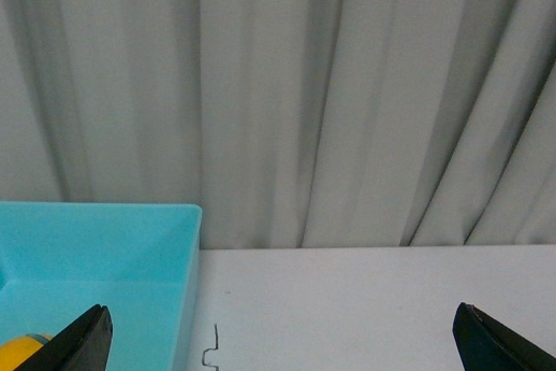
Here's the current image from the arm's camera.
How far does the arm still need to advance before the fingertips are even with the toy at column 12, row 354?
approximately 171 mm
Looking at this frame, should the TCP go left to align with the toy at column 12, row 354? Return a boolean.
true
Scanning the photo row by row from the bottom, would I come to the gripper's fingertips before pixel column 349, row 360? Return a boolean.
false
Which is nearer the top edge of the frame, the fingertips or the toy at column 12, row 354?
the fingertips
